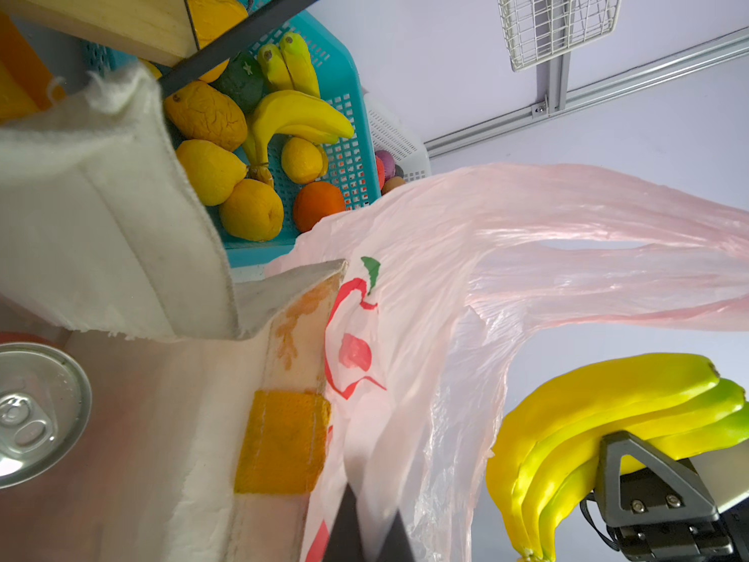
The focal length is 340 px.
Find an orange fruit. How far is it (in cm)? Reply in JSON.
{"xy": [321, 200], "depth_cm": 45.7}
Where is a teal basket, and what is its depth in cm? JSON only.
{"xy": [351, 173], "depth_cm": 51.2}
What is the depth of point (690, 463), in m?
0.243
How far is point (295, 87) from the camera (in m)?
0.428
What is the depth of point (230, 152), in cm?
33.3
